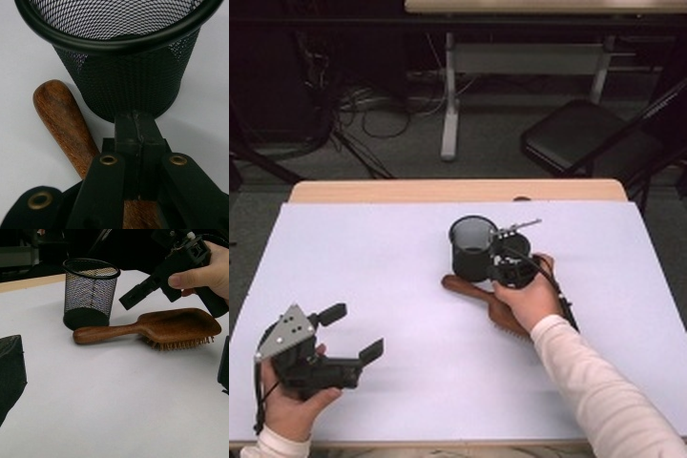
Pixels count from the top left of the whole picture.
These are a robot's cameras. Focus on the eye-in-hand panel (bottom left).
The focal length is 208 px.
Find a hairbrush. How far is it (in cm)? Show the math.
Location: (164, 326)
Opposite edges: (74, 340), (219, 324)
Span in the image = sqrt((219 - 74)^2 + (340 - 324)^2) = 146 px
Physical span ≈ 23.7 cm
Depth = focal length * physical span / span in the image = 208 * 23.7 / 146 = 33.8 cm
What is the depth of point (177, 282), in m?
0.26
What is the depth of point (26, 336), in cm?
31.8
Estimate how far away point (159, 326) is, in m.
0.33
